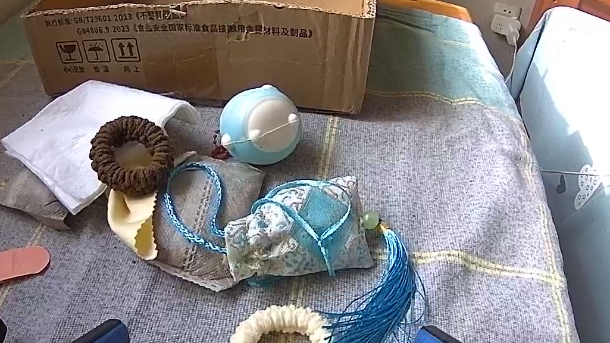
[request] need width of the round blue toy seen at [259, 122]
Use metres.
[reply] About 0.045 metres
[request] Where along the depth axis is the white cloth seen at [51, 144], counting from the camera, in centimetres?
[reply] About 24.0 centimetres
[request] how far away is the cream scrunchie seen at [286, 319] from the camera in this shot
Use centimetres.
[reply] About 19.0 centimetres
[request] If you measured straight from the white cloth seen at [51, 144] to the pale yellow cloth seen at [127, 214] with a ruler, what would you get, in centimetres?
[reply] About 7.5 centimetres
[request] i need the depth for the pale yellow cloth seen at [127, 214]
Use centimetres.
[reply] About 22.0 centimetres
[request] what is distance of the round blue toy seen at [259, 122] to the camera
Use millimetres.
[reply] About 236 millimetres
